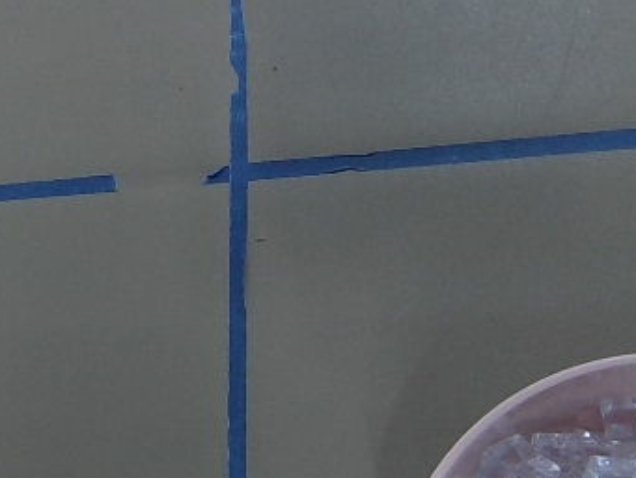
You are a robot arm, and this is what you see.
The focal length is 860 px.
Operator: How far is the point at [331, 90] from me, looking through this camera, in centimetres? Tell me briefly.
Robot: From where the picture was taken, the point at [331, 90] is about 46.4 centimetres away.
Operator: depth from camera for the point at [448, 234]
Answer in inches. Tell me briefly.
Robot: The point at [448, 234] has a depth from the camera of 17.2 inches.
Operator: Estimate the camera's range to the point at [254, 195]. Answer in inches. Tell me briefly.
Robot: The range from the camera to the point at [254, 195] is 18.1 inches.
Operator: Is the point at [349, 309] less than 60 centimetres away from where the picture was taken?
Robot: yes
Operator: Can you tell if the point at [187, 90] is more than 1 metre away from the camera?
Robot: no
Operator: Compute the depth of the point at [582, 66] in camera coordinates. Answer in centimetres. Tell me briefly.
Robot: Relative to the camera, the point at [582, 66] sits at a depth of 44.0 centimetres.
